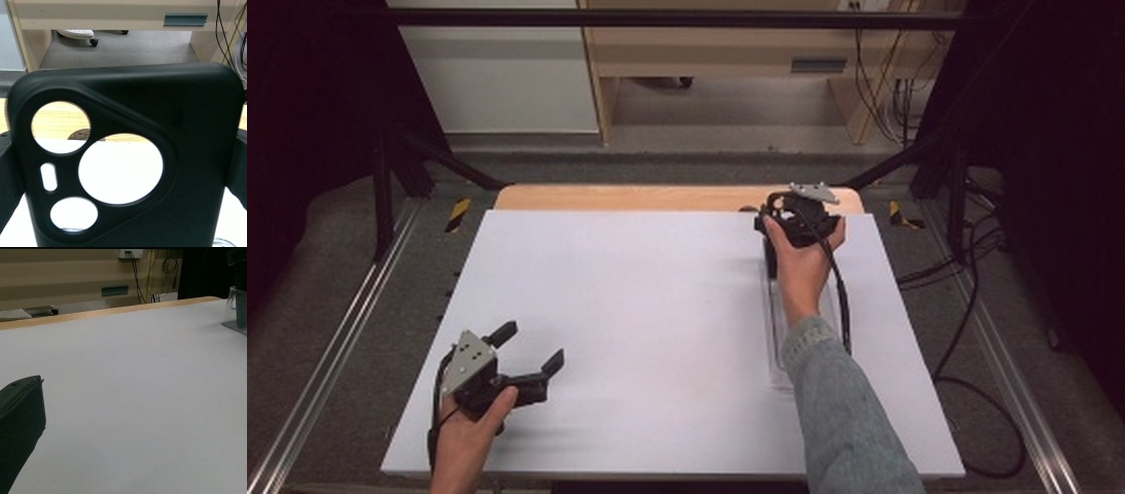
The black phone case at <130, 154> or the spot at <150, 122>: which one is nearer the camera? Return JSON.
Answer:
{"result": "spot at <150, 122>"}
Please compute the straight-line distance between the spot at <197, 216> and the black phone case at <130, 154>. [centimeters] Return JSON.
Answer:
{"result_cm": 15.3}
Looking at this photo, what's the depth of the spot at <197, 216>? [centimeters] Return JSON.
Answer:
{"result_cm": 9.4}
